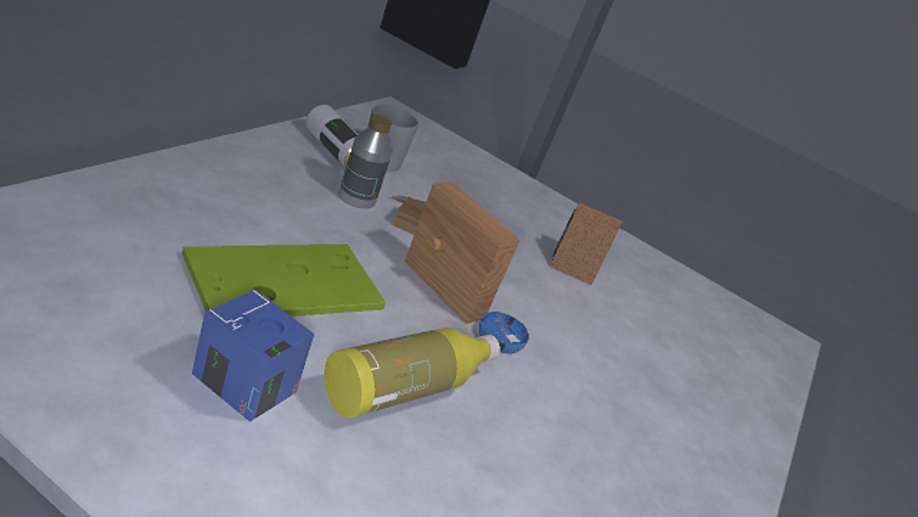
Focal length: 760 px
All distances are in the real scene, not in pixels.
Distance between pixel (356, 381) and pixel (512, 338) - 288 mm
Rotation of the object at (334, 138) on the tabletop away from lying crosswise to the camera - 52°
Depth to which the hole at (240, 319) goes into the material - 3 mm
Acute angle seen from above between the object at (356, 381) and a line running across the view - 38°
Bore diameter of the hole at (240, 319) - 16 mm
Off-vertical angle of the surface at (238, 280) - 90°
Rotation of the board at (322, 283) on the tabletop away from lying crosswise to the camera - 30°
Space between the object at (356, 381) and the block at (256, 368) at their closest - 26 mm
